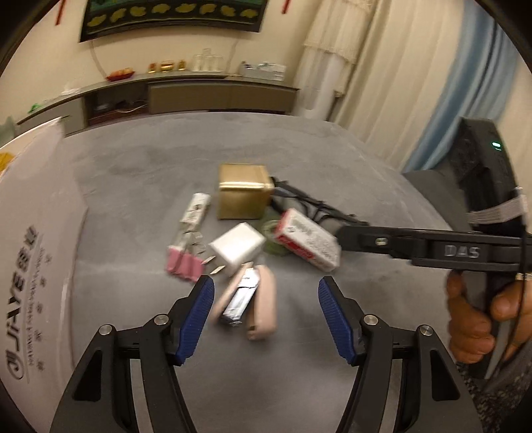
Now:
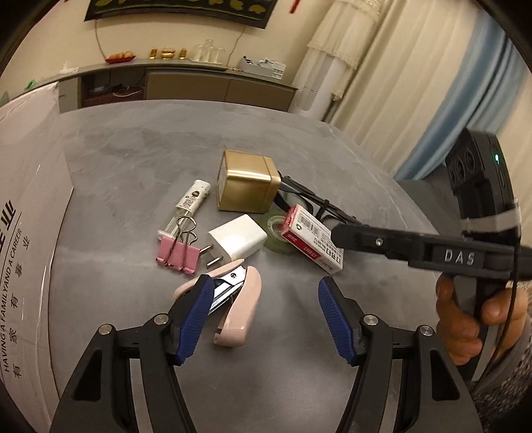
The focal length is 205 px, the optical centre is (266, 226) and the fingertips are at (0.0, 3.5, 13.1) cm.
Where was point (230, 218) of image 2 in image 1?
[229, 226]
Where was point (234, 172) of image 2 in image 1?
[228, 183]
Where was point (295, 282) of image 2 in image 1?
[291, 282]
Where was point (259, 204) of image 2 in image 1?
[255, 211]
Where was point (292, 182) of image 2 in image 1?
[289, 186]
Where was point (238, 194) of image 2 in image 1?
[236, 203]
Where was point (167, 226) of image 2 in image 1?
[176, 240]
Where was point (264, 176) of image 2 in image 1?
[258, 185]
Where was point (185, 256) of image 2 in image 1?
[192, 266]
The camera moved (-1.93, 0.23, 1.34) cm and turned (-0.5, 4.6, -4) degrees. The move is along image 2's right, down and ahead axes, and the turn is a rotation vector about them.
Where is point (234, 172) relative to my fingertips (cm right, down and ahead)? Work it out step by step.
Match in image 1: (228, 183)
Lens distortion: small
Corrected for the turn = (228, 183) rotated by (0.5, -4.6, 4) degrees = (214, 177)
Shift in x = 214 - 234 = -20 px
Pixels from centre = 214 - 266 = -52 px
Depth = (focal length × move right - pixels from centre × move ahead) / shift = (205 × (-1.93) - (-52) × 1.34) / (-20) = (-395.65 - (-69.68)) / (-20) = -325.97 / (-20) = 16.3 cm
Right of the camera = (x - centre x) × depth / focal length = (234 - 266) × 16.3 / 205 = -2.5 cm
Down from the camera = (y - centre y) × depth / focal length = (172 - 226) × 16.3 / 205 = -4.3 cm
Offset = (right, down, depth) - fingertips = (-2.5, -4.3, 16.3) - (0.0, 3.5, 13.1) = (-2.5, -7.8, 3.2) cm
Is that point where the fingertips would close? no
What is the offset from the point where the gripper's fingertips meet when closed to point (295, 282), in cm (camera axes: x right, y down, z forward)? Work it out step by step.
Match in image 1: (291, 282)
Lens distortion: small
Corrected for the turn = (291, 282) rotated by (0.5, -4.6, 4) degrees = (271, 281)
Shift in x = 271 - 295 = -24 px
Pixels from centre = 271 - 266 = 5 px
Depth = (focal length × move right - pixels from centre × move ahead) / shift = (205 × (-1.93) - 5 × 1.34) / (-24) = (-395.65 - 6.7) / (-24) = -402.35 / (-24) = 16.8 cm
Right of the camera ≈ 2.5 cm
Down from the camera ≈ 4.7 cm
Offset = (right, down, depth) - fingertips = (2.5, 4.7, 16.8) - (0.0, 3.5, 13.1) = (2.5, 1.2, 3.7) cm
Is that point where the fingertips would close? no
